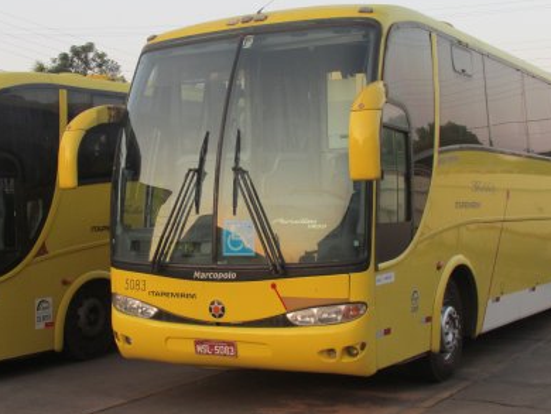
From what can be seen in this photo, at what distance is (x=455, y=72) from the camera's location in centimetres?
957

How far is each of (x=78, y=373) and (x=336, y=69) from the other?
469 centimetres

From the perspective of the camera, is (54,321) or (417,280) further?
(54,321)

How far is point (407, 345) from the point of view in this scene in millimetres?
8103

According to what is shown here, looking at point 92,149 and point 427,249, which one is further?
point 92,149

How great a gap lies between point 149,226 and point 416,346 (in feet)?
8.50

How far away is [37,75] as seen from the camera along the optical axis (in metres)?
10.5

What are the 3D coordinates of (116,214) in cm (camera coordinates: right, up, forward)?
(-144, -6, 827)

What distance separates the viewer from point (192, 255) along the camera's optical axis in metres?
7.72

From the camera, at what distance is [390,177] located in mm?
7812

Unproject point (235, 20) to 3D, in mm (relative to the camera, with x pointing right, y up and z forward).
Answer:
(-367, 1699, 8360)

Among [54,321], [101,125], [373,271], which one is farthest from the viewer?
[54,321]

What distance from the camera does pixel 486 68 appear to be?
1059 centimetres

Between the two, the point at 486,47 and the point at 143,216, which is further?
the point at 486,47

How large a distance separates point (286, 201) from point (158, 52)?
2.11 metres

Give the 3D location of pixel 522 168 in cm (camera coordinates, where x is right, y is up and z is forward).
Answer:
(295, 46, 1123)

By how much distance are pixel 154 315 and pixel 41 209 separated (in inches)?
117

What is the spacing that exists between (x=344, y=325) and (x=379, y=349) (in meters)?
0.48

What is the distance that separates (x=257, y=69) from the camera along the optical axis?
7.91 m

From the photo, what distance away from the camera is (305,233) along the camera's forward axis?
24.4 ft

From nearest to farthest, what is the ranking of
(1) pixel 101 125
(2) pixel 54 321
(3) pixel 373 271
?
1. (3) pixel 373 271
2. (1) pixel 101 125
3. (2) pixel 54 321

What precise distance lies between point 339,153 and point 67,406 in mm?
3450

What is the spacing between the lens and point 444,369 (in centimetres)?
896
